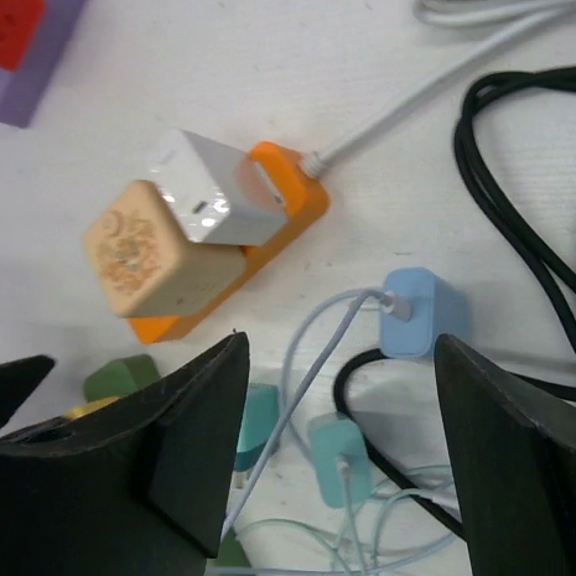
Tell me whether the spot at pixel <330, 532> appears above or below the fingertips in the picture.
below
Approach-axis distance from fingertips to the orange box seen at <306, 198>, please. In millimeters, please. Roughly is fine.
131
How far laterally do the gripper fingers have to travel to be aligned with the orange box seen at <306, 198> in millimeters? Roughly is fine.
21 left
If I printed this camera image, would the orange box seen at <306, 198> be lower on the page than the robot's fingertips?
no
